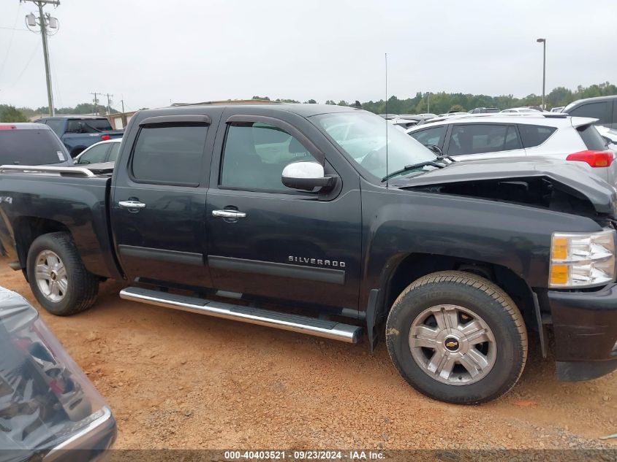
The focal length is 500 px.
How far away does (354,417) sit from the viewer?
9.79 feet

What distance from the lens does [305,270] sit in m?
3.35

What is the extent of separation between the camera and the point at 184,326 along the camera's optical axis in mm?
4394

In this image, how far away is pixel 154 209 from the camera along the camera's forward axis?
3845 millimetres

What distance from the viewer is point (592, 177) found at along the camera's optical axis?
10.4 feet

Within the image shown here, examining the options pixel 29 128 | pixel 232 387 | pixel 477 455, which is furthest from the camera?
pixel 29 128

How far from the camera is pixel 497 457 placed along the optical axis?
8.45ft

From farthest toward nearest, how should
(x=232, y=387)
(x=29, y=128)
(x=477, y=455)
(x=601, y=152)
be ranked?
(x=29, y=128) → (x=601, y=152) → (x=232, y=387) → (x=477, y=455)

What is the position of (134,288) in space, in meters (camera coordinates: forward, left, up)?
(4.22, 1.47, -0.49)

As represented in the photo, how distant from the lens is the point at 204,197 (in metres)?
3.65

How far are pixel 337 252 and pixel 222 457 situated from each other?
4.48ft

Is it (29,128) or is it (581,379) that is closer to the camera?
(581,379)

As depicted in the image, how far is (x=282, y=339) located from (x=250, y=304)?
0.47m

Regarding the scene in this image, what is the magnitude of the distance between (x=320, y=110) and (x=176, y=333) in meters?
2.22

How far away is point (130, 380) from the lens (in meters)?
3.51

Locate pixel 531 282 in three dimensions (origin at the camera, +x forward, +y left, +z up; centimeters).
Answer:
(275, -123, -28)

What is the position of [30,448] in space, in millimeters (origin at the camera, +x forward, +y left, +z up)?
(1437, 802, -628)

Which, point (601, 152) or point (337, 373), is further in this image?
point (601, 152)

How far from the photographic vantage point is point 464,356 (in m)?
2.98

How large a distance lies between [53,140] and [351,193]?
621cm

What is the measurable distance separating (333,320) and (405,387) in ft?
2.61

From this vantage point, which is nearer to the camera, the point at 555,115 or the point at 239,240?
the point at 239,240

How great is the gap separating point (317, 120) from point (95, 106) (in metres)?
59.7
